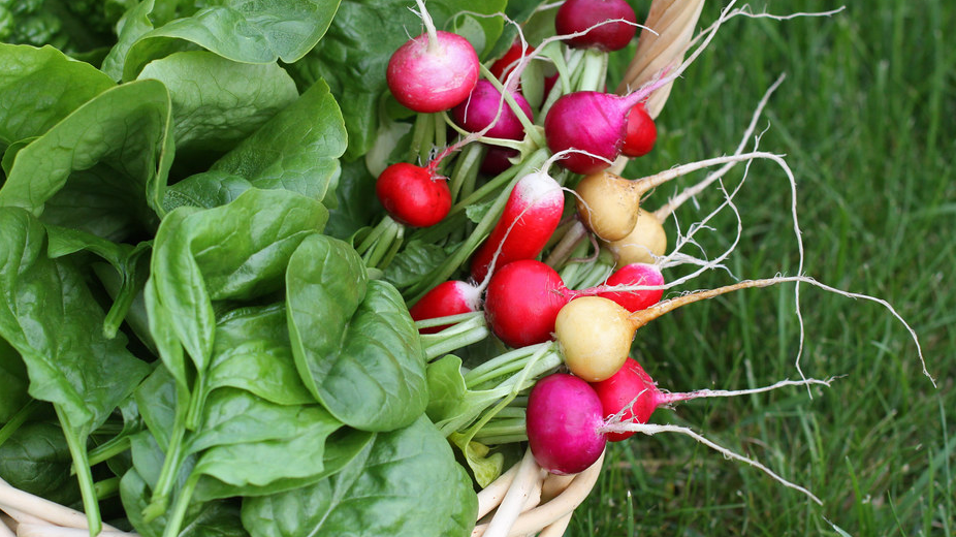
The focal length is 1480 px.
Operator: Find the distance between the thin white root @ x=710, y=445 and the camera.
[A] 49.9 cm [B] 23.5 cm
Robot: [A] 49.9 cm
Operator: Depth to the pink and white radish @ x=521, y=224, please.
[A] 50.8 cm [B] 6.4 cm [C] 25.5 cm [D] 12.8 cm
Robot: [A] 50.8 cm
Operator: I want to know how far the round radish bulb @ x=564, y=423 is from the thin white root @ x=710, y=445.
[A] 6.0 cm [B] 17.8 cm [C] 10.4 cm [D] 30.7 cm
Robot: [A] 6.0 cm
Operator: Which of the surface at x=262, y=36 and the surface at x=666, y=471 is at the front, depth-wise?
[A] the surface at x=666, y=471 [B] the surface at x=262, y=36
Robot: [B] the surface at x=262, y=36
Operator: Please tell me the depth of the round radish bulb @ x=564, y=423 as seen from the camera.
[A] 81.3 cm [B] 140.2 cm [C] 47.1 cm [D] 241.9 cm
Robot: [C] 47.1 cm
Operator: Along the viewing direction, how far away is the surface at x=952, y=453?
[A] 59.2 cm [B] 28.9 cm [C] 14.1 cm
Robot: [A] 59.2 cm
